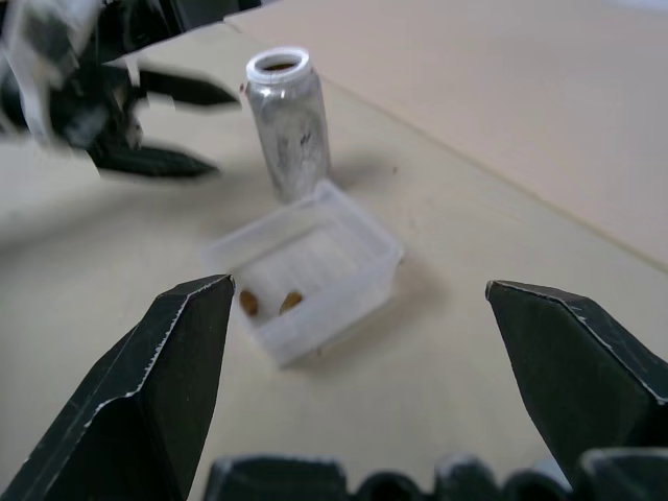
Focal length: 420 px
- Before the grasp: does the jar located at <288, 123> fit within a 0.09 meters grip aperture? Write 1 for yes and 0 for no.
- 1
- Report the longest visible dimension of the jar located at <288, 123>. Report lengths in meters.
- around 0.110 meters
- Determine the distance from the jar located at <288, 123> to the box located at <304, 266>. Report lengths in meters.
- around 0.103 meters
